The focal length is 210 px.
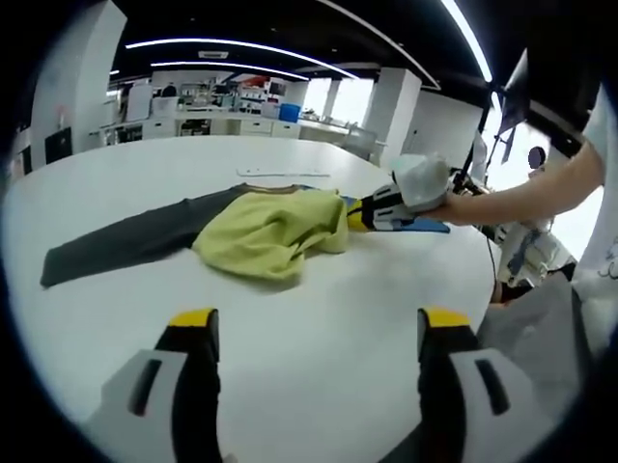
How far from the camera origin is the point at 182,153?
0.545 meters

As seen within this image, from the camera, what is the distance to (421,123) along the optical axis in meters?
4.266

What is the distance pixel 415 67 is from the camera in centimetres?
294.0

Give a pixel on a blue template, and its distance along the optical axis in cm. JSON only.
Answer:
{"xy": [425, 225], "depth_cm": 49.1}

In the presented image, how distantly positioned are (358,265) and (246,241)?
0.164 m

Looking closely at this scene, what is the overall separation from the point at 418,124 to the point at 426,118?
0.295 m

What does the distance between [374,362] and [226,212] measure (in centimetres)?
30.6

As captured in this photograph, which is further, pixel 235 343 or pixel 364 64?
pixel 364 64

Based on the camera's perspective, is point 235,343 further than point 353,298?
No

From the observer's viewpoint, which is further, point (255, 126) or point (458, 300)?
point (255, 126)

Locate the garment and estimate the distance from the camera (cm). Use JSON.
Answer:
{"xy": [266, 231], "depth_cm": 26.5}

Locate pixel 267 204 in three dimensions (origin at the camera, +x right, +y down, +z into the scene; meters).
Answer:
(-0.091, -0.047, 0.374)

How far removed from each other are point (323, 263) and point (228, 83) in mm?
6189

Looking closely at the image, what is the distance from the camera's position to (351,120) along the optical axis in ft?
17.111

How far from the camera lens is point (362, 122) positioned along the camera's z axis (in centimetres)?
485.4

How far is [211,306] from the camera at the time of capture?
18.5 cm

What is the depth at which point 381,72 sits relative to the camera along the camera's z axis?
3.540 metres

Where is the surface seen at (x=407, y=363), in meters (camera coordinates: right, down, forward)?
(0.100, 0.147, 0.174)

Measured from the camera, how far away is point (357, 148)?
2.788 m
